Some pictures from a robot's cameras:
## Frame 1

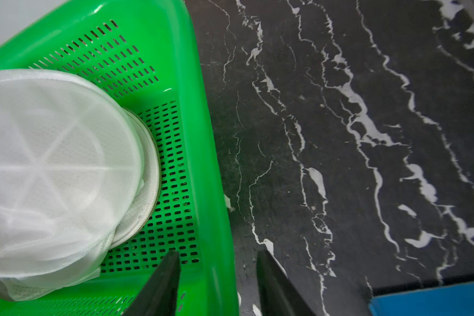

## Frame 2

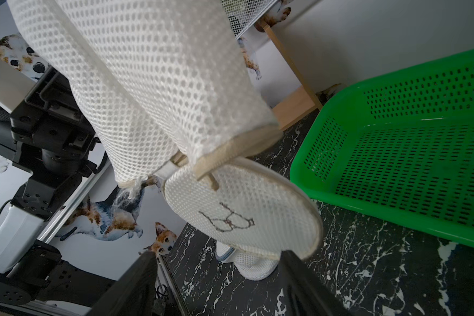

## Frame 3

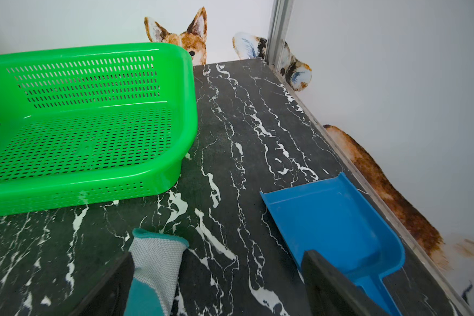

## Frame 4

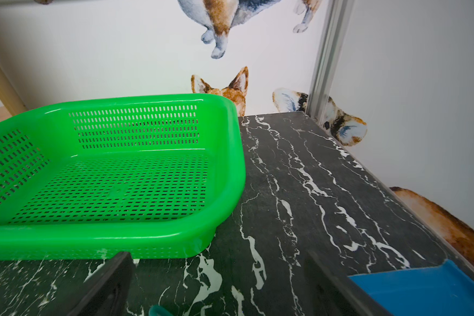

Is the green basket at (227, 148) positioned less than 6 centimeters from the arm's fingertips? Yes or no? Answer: No.
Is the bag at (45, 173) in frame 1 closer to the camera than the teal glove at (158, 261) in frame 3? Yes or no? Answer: Yes.
